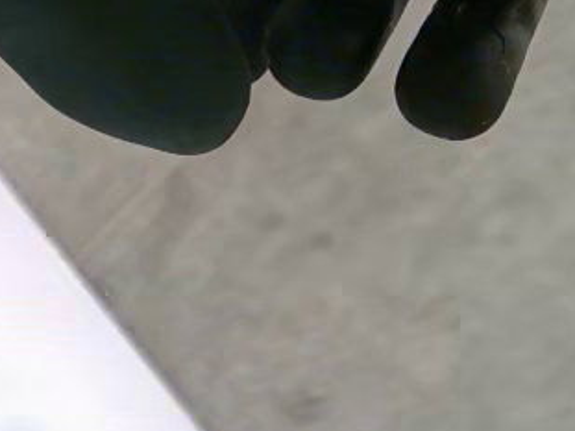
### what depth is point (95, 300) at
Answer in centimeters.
Somewhere near 58.9 centimeters.

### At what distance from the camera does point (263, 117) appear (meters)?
Point (263, 117) sits about 0.568 meters away.

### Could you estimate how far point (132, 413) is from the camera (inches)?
I'd say 20.3 inches.

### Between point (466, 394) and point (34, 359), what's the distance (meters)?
Roughly 0.292 meters in a straight line.

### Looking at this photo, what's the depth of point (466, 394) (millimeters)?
Somewhere near 523 millimeters.

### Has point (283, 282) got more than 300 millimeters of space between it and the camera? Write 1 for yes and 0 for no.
1

